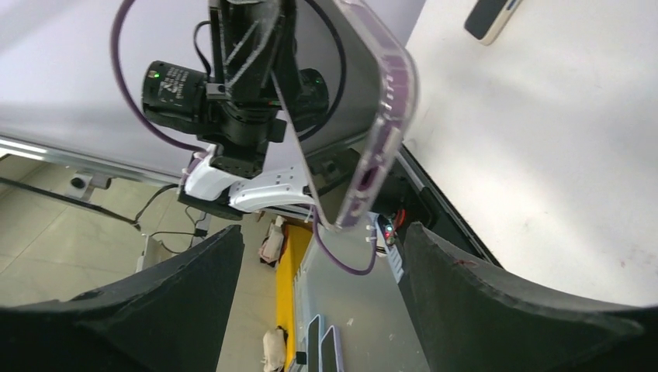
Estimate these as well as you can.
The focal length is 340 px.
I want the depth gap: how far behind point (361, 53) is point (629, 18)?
17 centimeters
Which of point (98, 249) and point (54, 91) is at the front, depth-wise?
point (54, 91)
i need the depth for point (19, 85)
66 centimeters
